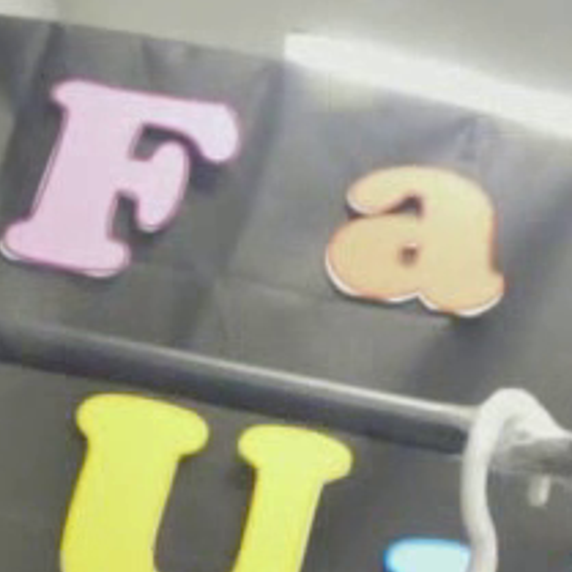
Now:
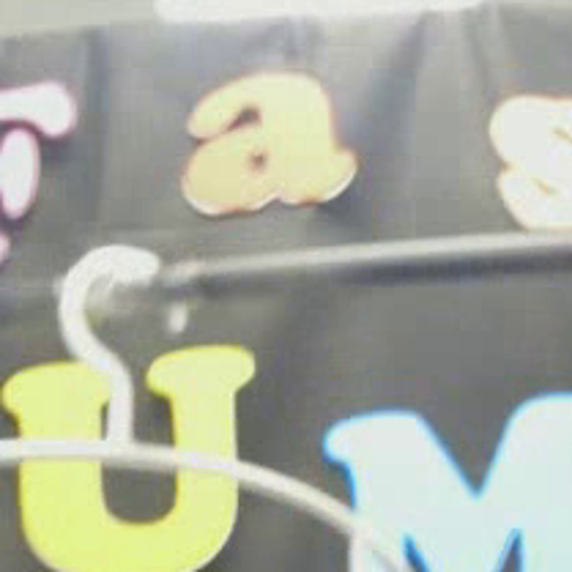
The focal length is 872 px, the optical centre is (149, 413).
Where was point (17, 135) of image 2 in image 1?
[173, 148]
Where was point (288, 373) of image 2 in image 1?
[378, 479]
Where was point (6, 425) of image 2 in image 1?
[74, 445]
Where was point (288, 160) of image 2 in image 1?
[439, 263]
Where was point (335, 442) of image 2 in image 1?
[399, 556]
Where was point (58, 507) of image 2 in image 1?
[104, 543]
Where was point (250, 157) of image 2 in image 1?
[401, 248]
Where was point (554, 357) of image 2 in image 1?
out of view
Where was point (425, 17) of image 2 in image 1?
out of view
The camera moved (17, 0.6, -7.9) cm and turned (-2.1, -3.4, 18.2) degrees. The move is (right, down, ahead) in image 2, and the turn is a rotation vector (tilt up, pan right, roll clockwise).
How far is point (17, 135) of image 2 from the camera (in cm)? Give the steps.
Match in image 1: (173, 148)
Lens distortion: too large to triangulate
Estimated depth ≈ 134.7 cm
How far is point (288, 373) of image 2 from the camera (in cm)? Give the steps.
Match in image 1: (378, 479)
Lens distortion: too large to triangulate
Estimated depth ≈ 109.2 cm
